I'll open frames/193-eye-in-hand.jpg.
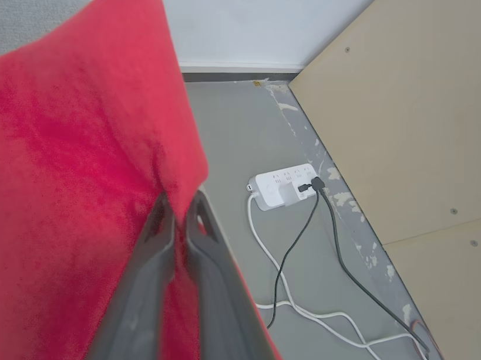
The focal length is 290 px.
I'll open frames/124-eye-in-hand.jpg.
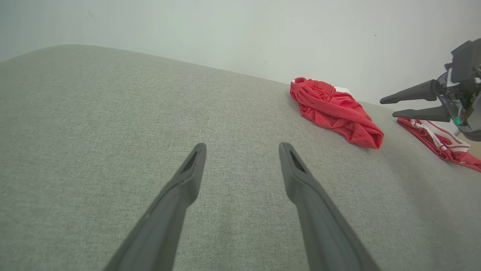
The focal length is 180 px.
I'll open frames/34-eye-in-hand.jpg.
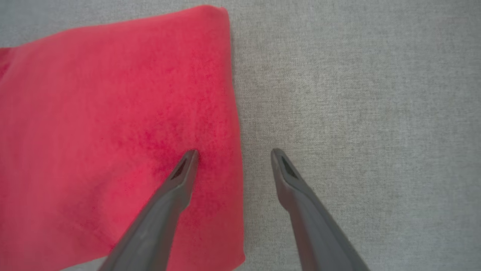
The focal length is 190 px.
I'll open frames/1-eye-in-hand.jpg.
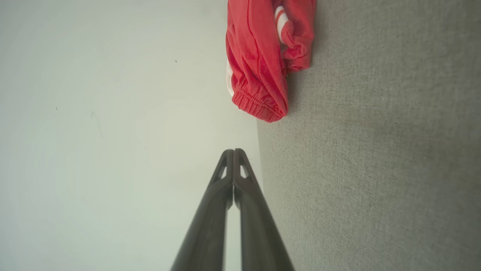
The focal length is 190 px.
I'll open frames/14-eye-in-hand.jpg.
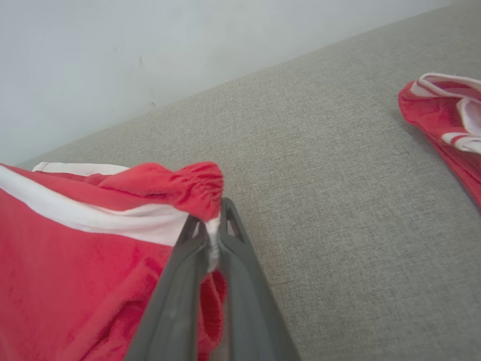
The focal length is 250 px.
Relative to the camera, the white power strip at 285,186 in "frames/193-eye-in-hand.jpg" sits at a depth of 26in.
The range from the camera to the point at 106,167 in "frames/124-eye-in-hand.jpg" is 7in.
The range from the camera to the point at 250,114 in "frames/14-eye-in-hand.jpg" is 9in.
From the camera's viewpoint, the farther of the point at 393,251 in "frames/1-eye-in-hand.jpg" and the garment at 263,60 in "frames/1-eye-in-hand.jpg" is the garment at 263,60 in "frames/1-eye-in-hand.jpg".
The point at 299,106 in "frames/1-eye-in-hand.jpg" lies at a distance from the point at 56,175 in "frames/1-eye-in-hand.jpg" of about 30in.
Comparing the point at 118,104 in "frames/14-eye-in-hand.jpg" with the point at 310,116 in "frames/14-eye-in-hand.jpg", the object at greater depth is the point at 118,104 in "frames/14-eye-in-hand.jpg".
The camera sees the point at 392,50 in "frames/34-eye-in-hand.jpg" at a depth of 5in.
